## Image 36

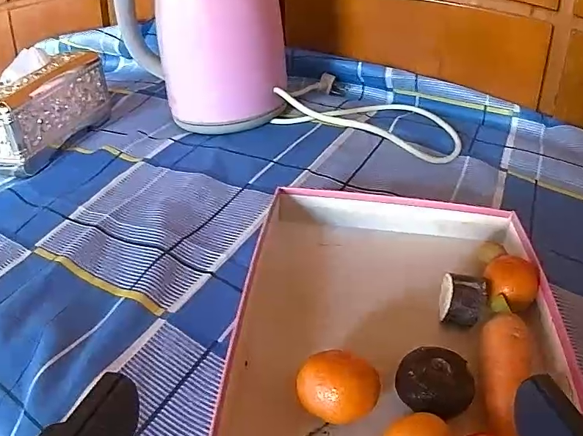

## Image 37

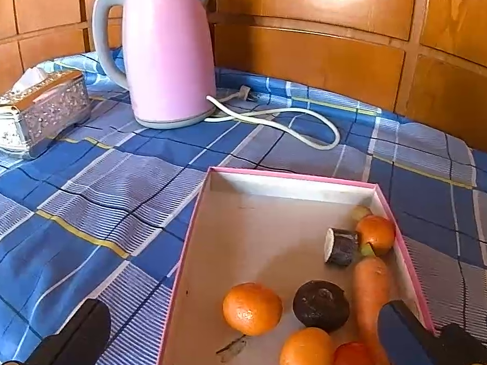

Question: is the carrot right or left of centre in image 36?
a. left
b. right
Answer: b.

